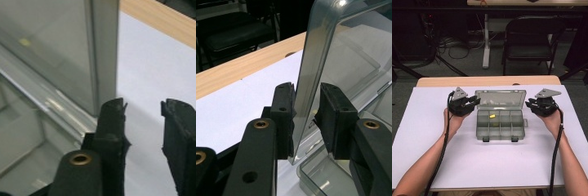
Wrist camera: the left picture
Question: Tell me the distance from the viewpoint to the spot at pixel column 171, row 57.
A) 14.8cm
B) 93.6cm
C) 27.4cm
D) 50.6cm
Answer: C) 27.4cm

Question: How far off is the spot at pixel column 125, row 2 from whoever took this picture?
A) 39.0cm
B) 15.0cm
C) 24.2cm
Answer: A) 39.0cm

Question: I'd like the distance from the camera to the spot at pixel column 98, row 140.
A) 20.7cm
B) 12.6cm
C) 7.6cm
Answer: C) 7.6cm

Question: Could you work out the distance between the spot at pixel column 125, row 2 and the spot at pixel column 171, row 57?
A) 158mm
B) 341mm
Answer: A) 158mm

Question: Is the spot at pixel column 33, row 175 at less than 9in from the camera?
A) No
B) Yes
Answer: B) Yes

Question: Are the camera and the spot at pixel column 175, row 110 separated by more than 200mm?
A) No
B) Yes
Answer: A) No

